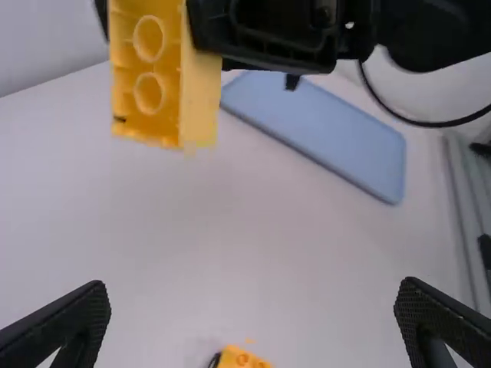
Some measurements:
- What is the Euclidean distance from the gripper fingertips to the yellow block at (149, 76)?
- 7.5 cm
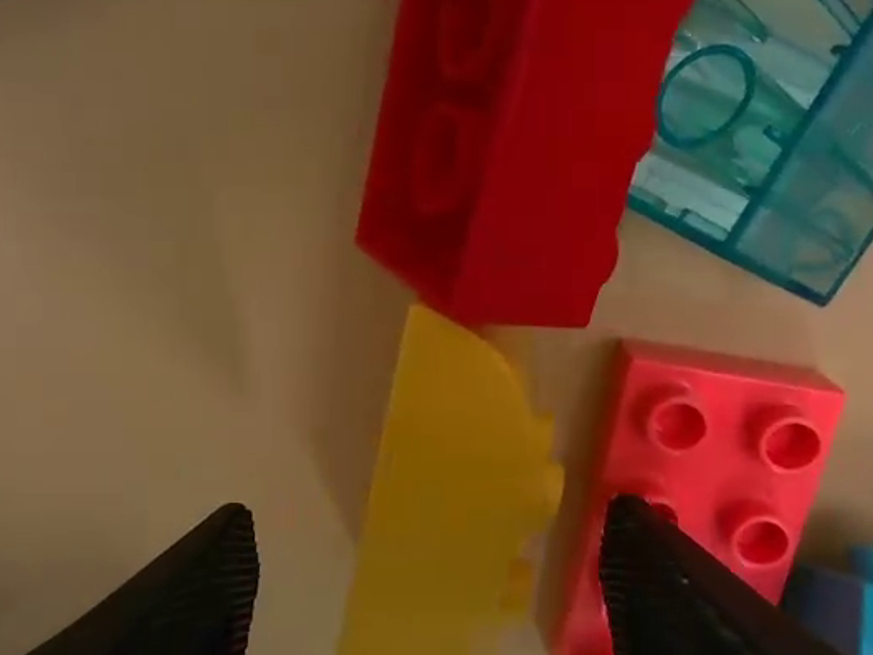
- What is the Euclidean distance from the gripper fingertips to the red block at (553, 148)?
- 5.9 cm
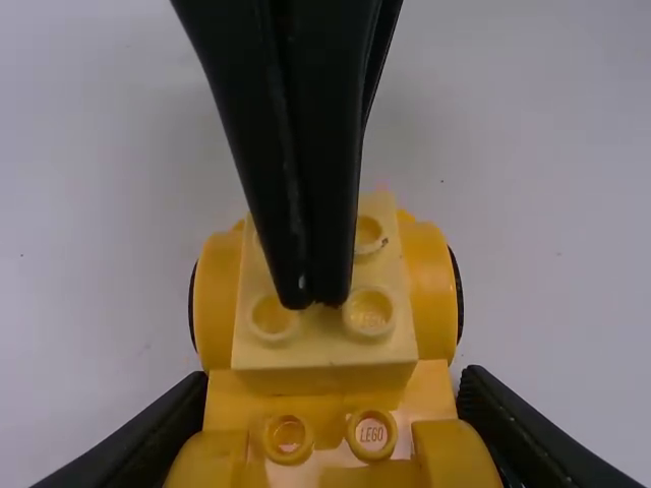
- What is the Euclidean distance from the gripper fingertips to the pale yellow studded brick at (324, 342)?
- 3.4 cm
